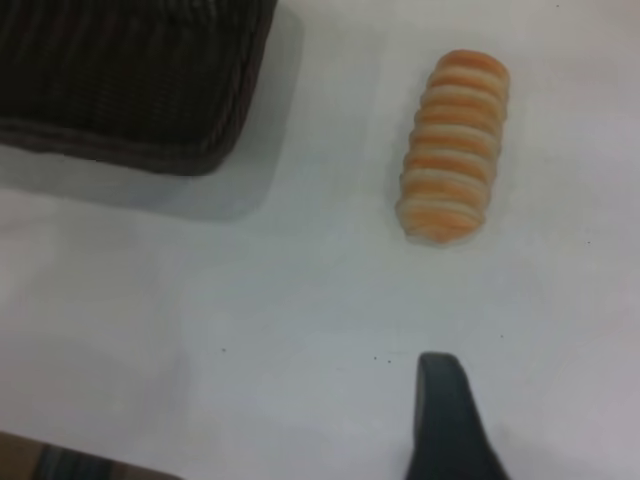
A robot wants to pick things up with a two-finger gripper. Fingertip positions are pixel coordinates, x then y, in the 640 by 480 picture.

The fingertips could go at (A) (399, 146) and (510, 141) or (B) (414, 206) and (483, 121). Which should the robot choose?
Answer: A

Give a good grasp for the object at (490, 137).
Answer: [[393, 142], [511, 162]]

